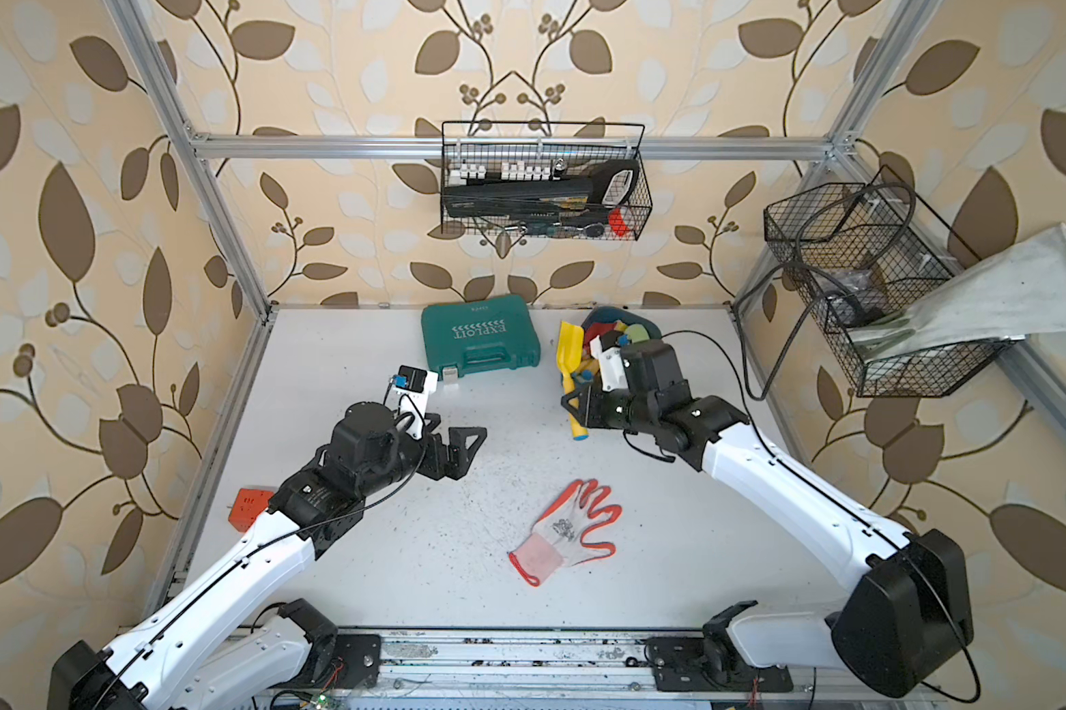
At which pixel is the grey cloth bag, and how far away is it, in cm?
(976, 304), 60.9 cm
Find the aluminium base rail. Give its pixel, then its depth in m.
(384, 681), 0.740 m
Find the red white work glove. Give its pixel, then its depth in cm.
(555, 537), 86.6 cm
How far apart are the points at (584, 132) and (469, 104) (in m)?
0.22
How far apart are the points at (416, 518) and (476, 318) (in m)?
0.47
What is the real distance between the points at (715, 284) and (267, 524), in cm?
111.4
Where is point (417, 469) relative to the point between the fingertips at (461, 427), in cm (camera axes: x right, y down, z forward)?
-5.7, 4.2, -8.8
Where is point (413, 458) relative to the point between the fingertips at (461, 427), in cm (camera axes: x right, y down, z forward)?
-6.1, 2.5, -10.1
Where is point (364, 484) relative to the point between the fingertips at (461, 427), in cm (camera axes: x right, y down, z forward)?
-11.2, 4.5, -15.6
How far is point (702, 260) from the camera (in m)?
1.16
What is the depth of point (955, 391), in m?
0.68
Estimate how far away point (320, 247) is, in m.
1.14
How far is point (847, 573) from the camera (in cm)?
44.1
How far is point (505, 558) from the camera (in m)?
0.86
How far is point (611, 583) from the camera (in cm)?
83.7
